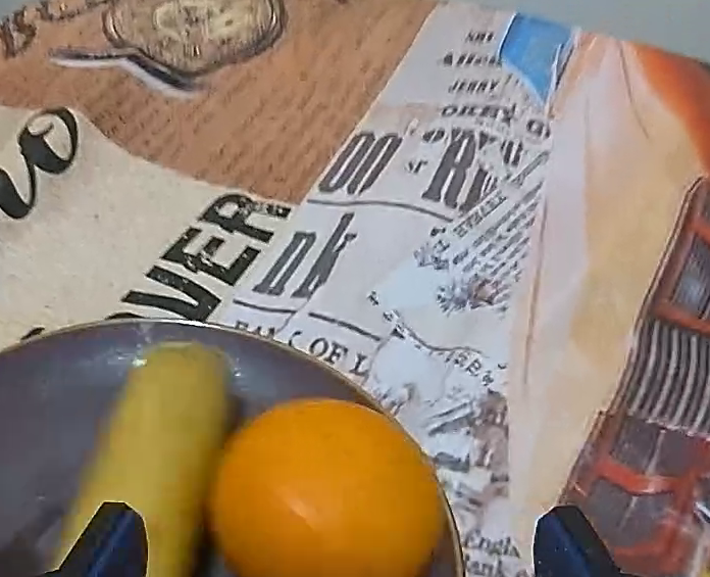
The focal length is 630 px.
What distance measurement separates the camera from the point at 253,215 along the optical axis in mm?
310

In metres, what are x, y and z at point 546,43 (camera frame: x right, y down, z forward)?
(0.130, -0.169, 0.395)

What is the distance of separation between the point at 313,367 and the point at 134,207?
5.86 inches

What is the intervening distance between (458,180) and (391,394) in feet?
0.429

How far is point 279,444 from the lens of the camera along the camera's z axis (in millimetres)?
160

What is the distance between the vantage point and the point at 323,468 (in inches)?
6.05

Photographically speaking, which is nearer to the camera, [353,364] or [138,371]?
[138,371]

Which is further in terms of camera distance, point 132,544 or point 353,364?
point 353,364

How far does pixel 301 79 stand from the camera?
0.391 metres

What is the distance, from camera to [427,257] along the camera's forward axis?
11.04 inches

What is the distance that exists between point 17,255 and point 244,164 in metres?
0.130

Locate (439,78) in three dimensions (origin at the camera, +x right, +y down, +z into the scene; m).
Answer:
(0.054, -0.135, 0.388)

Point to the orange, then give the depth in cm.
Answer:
[325, 505], 14.7 cm

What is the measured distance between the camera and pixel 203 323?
23.9 cm

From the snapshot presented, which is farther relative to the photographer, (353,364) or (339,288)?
(339,288)

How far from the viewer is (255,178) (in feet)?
1.090

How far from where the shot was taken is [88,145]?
328 mm

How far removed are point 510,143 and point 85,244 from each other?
227mm
